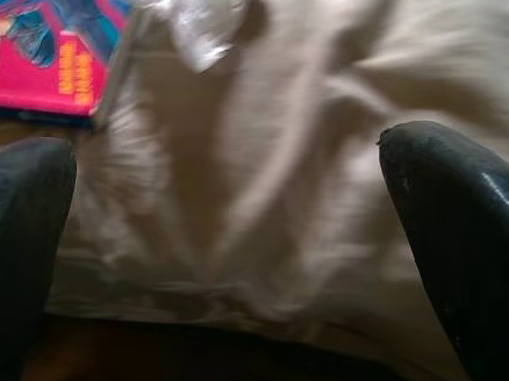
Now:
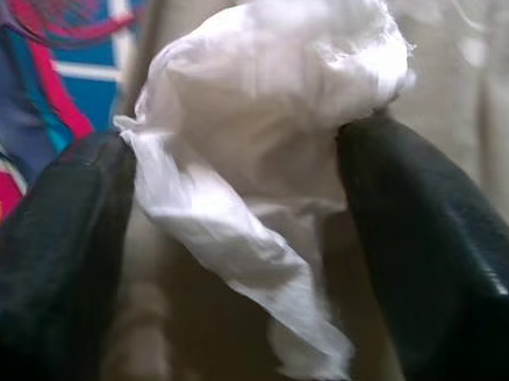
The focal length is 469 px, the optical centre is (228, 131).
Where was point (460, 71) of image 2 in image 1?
out of view
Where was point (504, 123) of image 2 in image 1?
[323, 6]
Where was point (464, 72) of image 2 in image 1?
out of view
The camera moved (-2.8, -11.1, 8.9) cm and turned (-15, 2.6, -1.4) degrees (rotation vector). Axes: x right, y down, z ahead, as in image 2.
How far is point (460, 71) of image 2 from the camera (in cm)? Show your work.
Match in image 1: out of view, so can't triangulate
Estimated depth ≈ 11.5 cm
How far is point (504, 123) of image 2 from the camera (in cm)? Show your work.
Match in image 1: (323, 6)
Lens distortion: small
With the camera's turn undone = (323, 6) rotated by (15, -2.6, 1.4) degrees = (315, -135)
Disparity in y = -135 − 123 = -258 px
Pixels from centre = -135 − 131 = -266 px
Depth = (focal length × move down − pixels from centre × move ahead) ÷ disparity = (469 × (-11.1) − (-266) × 8.9) ÷ (-258) = (-5205.9 − (-2367.4)) ÷ (-258) = -2838.5 ÷ (-258) = 11.0 cm
